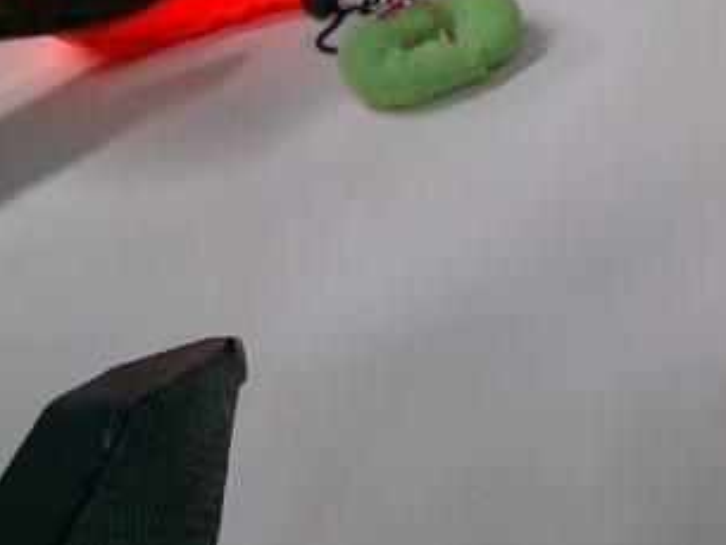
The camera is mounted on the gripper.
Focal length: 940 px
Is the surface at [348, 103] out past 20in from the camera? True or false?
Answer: false
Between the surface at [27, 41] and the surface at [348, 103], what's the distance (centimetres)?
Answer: roughly 17.9cm
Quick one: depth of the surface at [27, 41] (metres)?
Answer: roughly 0.442m
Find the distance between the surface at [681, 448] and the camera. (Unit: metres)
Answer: roughly 0.189m
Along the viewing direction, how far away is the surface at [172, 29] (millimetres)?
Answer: roughly 408mm
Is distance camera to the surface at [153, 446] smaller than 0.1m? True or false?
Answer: true
